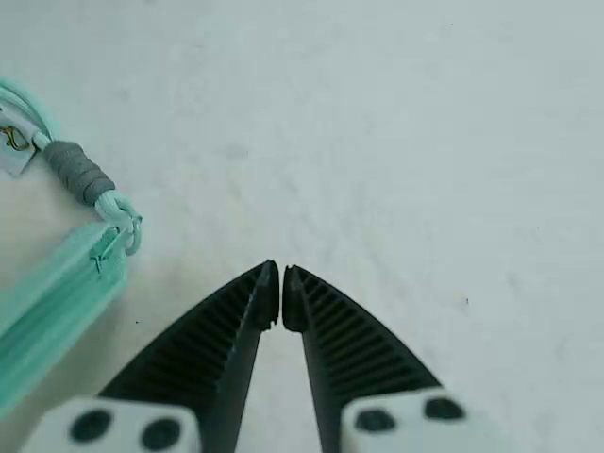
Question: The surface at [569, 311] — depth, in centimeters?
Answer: 20.3 centimeters.

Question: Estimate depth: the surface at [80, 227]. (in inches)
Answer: 8.8 inches.

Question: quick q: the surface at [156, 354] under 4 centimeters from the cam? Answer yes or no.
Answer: No.

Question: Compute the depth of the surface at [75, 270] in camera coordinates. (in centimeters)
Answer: 17.7 centimeters.

